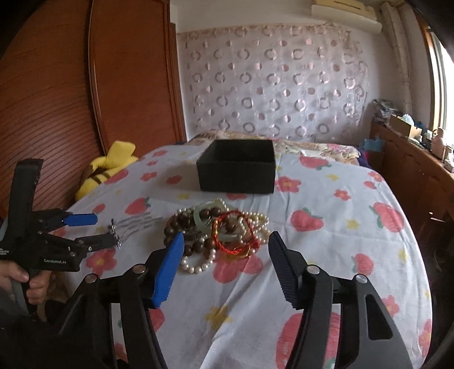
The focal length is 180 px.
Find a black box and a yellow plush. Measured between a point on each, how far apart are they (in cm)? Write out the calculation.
Black box: at (230, 165), depth ≈ 26.9 cm
Yellow plush: at (119, 158), depth ≈ 66.6 cm
Gap across the image ≈ 49.8 cm
Depth gap = 66.6 − 26.9 = 39.7 cm
Total distance = √(gap across the image² + depth gap²) = √(49.8² + 39.7²) = 63.7 cm
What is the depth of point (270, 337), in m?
0.109
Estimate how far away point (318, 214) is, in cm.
23.5
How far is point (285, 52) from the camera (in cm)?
144.1
